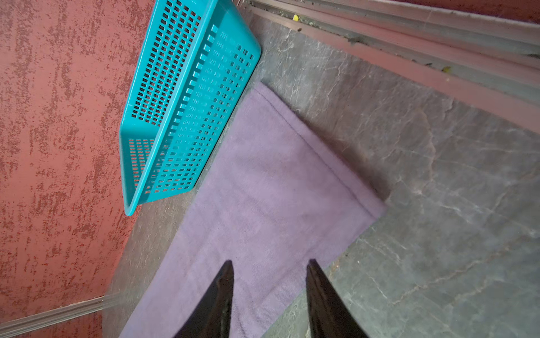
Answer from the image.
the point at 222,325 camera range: 7.7 centimeters.
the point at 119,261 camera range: 68.6 centimeters.
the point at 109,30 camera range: 36.0 centimeters.
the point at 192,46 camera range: 20.6 centimeters.
